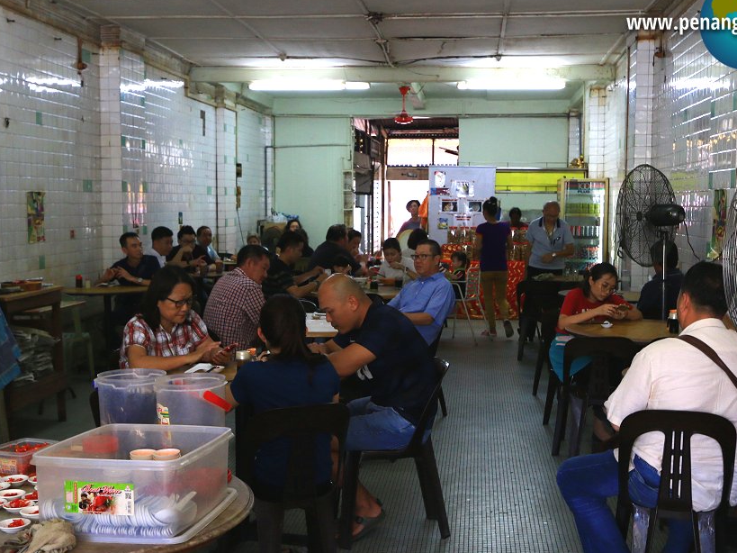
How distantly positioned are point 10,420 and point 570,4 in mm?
5966

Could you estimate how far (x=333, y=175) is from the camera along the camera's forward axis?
51.1ft

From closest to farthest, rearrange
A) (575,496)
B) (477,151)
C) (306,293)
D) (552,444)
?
(575,496) < (552,444) < (306,293) < (477,151)

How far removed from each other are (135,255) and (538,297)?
12.9 feet

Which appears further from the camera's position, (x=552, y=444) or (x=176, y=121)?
(x=176, y=121)

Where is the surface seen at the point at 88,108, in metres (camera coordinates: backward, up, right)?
(-8.59, 1.70, -2.83)

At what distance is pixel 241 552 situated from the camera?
390 centimetres

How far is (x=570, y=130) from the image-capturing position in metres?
15.3

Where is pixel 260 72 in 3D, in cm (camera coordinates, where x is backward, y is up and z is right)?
(-1143, 275, -146)

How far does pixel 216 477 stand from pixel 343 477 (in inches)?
64.7

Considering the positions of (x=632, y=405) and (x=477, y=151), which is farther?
(x=477, y=151)

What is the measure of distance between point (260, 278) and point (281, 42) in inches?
208

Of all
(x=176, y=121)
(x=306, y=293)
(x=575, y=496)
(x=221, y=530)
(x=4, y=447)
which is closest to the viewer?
(x=221, y=530)

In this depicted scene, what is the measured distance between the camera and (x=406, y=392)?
388 centimetres

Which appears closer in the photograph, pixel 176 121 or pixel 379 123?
pixel 176 121

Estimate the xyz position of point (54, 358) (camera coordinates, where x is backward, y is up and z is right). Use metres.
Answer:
(-6.14, -0.59, -2.27)

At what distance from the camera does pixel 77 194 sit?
8.39m

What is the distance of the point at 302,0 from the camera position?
777 centimetres

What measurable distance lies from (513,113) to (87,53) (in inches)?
347

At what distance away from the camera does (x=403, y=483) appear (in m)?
4.87

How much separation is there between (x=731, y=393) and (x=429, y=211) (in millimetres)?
9557

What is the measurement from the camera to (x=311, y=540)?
3633mm

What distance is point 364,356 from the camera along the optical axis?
370 cm
